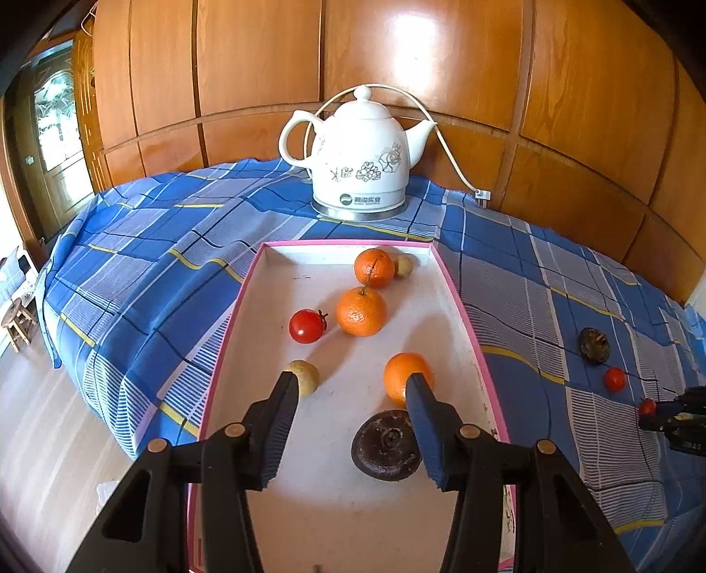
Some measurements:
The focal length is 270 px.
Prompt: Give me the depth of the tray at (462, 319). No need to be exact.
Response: I'd say 21 cm.

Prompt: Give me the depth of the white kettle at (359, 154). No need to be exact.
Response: I'd say 31 cm.

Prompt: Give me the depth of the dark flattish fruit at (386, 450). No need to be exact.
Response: I'd say 14 cm.

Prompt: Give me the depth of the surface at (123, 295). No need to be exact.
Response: I'd say 26 cm.

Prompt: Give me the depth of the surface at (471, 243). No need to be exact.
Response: I'd say 34 cm.

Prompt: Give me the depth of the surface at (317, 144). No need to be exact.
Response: I'd say 33 cm.

